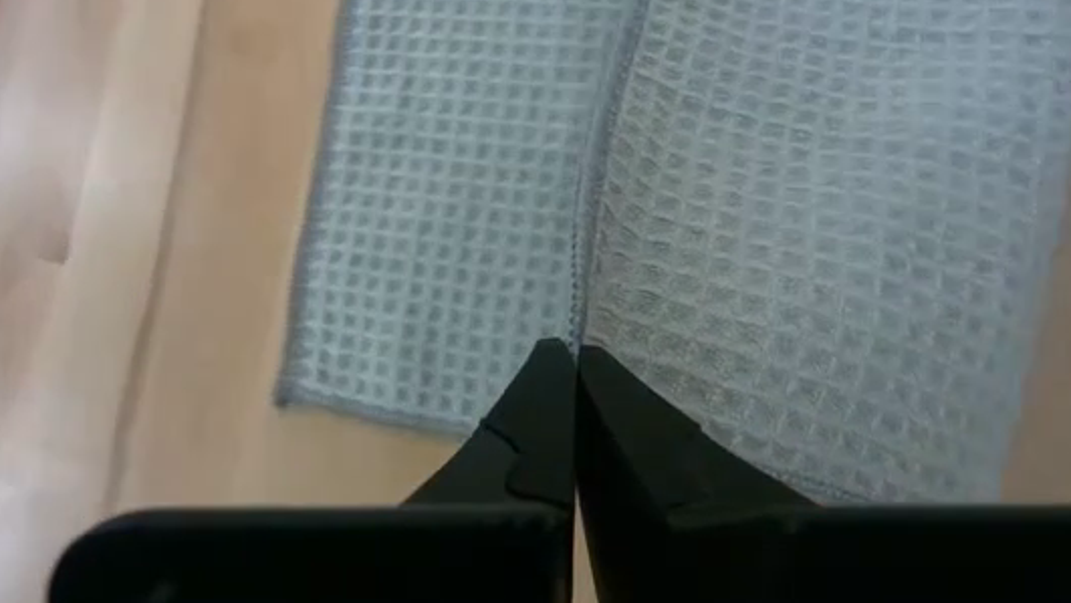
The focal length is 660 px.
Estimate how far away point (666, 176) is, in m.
0.192
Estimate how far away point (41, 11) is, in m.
0.249
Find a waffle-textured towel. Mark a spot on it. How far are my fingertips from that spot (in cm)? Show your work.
Where the fingertips would meet: pixel (570, 373), depth ≈ 11.0 cm
Waffle-textured towel: pixel (702, 124), depth ≈ 19.3 cm
Ahead = object depth - fingertip depth = 19.3 - 11.0 = 8.3 cm
Right of the fingertips ≈ 4.7 cm
Down from the fingertips ≈ -5.9 cm
Total distance = √(ahead² + right² + down²) = √(8.3² + 4.7² + (-5.9)²) = 11.2 cm
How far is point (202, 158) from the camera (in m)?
0.230
